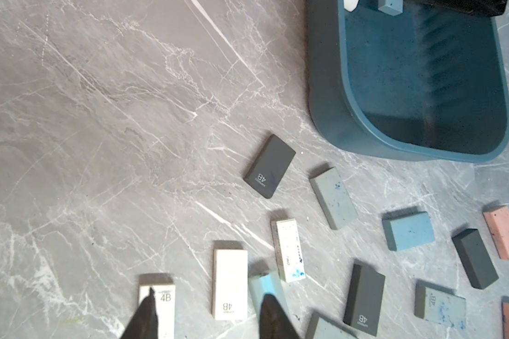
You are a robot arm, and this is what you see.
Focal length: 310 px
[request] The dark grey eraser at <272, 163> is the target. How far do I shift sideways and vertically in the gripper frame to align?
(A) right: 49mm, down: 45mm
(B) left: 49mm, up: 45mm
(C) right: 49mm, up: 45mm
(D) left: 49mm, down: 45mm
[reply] (A)
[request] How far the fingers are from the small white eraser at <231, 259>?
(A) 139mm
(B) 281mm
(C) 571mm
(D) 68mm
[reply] (A)
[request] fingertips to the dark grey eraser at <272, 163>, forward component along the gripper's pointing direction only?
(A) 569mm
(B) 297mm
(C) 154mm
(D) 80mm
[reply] (C)
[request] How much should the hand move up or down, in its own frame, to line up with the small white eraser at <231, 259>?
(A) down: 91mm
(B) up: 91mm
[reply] (A)
